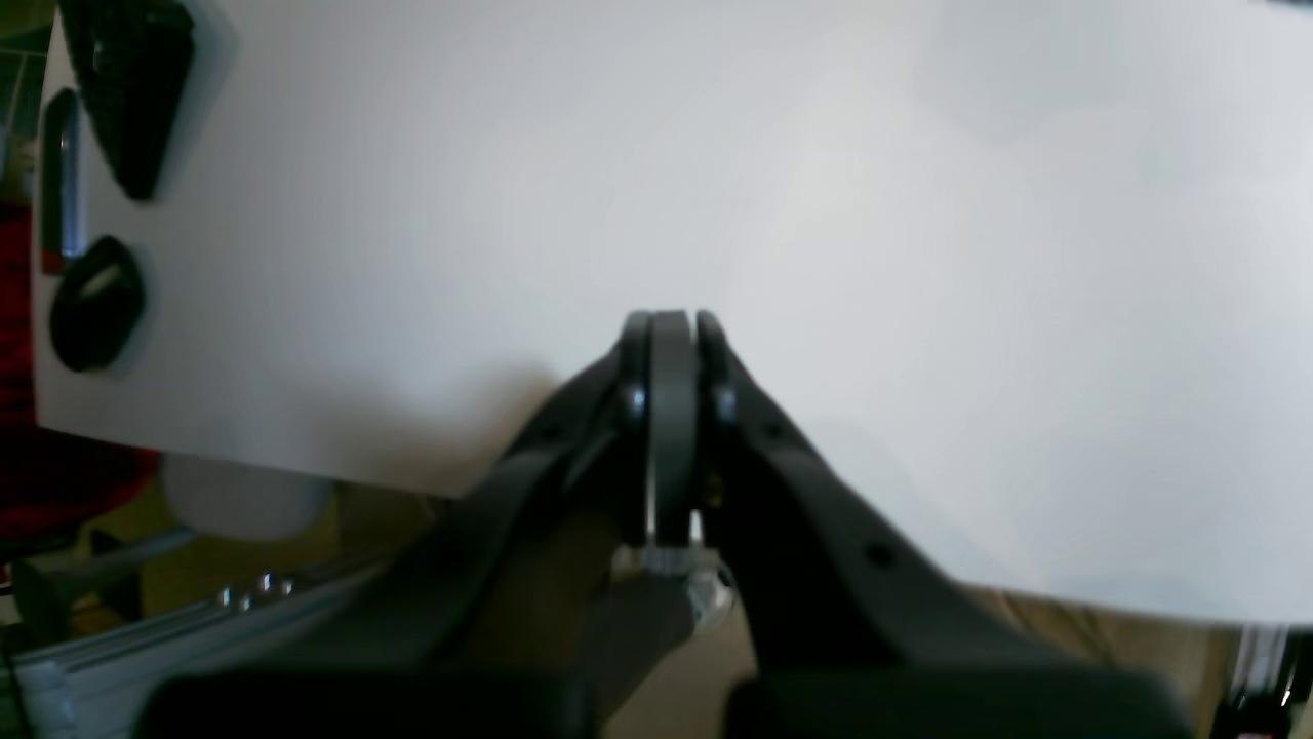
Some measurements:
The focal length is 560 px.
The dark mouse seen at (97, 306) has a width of 4.8 cm.
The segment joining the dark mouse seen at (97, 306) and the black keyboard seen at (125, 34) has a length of 15.4 cm.
